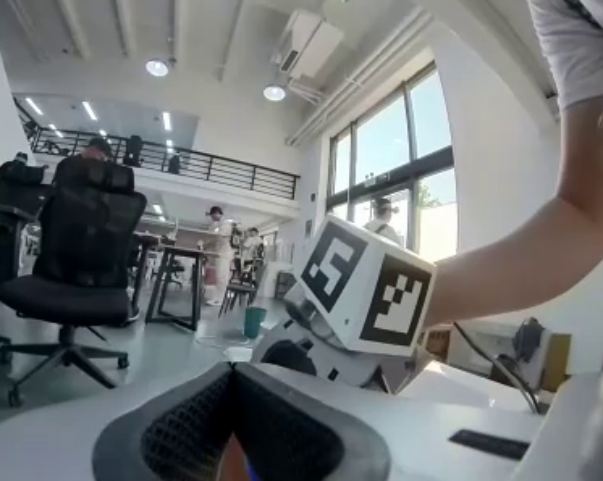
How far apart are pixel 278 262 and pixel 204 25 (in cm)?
658.8

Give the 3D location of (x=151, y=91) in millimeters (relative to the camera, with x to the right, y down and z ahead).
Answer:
(-3840, -4231, 5244)

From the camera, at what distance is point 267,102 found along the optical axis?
22.400 ft

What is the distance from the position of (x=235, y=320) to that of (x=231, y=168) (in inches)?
185.36

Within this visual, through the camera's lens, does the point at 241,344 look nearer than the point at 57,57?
Yes

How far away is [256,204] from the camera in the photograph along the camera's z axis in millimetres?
6613

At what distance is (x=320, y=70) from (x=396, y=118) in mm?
2362

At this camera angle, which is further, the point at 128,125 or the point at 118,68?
the point at 128,125

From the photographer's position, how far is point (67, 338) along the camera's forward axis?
0.676 meters

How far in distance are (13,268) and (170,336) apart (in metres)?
1.449

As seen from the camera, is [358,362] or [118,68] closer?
[358,362]

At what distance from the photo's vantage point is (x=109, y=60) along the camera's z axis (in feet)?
14.810

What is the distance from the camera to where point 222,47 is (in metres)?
5.199

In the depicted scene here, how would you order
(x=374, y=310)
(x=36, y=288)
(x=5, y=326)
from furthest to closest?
1. (x=5, y=326)
2. (x=36, y=288)
3. (x=374, y=310)

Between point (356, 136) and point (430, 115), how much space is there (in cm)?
206.2

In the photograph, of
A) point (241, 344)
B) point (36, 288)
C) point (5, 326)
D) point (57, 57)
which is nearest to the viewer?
point (36, 288)

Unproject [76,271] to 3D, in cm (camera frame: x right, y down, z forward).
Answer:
(-113.4, 16.3, 90.6)

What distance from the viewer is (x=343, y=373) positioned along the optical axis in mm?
170

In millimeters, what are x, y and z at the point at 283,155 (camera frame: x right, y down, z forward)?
(-457, -2522, 7142)

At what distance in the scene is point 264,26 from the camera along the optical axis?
4.639 m

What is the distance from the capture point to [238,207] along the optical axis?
6.561 metres

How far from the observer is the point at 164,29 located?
4362mm

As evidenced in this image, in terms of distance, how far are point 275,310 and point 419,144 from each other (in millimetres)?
3998
